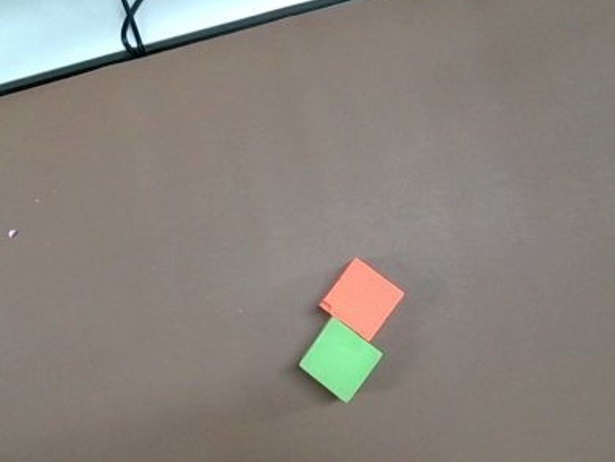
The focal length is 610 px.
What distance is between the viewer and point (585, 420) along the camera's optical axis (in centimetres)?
64.1

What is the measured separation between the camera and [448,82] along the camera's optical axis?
687mm

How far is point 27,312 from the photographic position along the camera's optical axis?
0.65m

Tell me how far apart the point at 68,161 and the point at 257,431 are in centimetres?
36.5

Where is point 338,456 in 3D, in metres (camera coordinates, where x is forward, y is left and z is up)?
(0.633, -0.032, -0.236)

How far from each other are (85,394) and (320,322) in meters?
0.27

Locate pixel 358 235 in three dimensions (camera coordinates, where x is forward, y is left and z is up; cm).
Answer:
(66.4, -5.4, -0.6)

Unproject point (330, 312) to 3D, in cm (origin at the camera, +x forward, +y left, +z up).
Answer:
(59.4, -2.1, -8.0)

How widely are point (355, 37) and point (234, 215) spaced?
240 millimetres

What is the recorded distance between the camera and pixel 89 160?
26.52 inches

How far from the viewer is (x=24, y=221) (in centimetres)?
66.3

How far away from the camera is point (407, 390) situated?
0.64m

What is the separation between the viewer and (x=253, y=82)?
686 millimetres

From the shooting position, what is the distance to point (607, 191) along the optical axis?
672 mm

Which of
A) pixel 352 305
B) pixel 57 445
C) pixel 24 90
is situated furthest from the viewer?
pixel 24 90

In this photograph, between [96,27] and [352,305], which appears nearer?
[352,305]

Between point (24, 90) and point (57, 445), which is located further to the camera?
point (24, 90)

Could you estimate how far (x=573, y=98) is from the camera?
2.247 ft

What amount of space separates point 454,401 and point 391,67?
0.37 metres

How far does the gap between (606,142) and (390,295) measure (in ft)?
0.97

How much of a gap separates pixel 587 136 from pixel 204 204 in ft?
1.37

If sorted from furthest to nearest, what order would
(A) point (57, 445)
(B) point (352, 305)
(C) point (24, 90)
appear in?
(C) point (24, 90), (A) point (57, 445), (B) point (352, 305)

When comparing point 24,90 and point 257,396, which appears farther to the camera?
point 24,90
